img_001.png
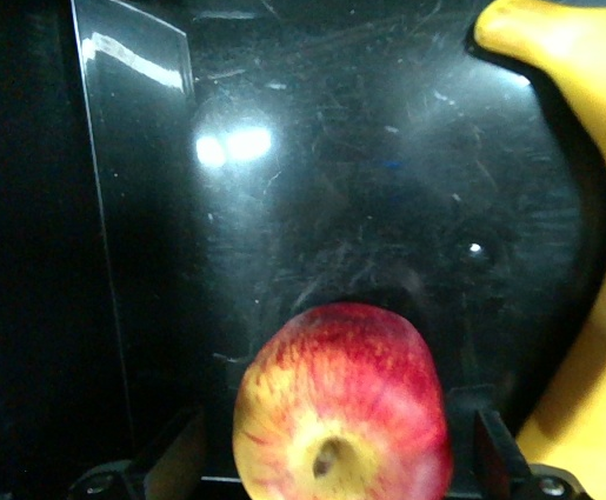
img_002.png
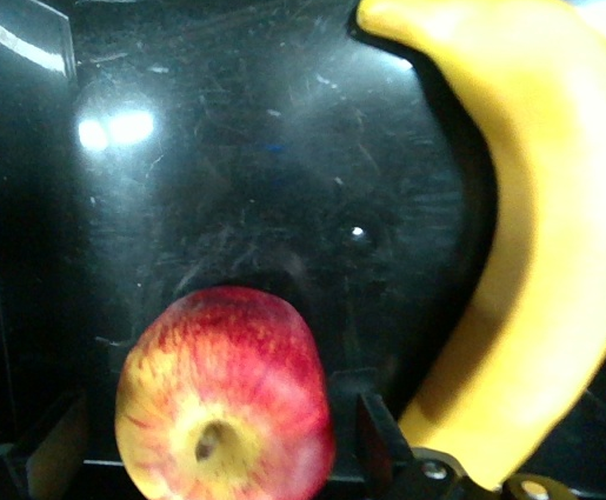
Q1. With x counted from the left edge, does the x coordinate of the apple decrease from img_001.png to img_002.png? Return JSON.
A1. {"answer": "yes"}

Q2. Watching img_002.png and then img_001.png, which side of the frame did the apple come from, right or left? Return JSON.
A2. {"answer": "left"}

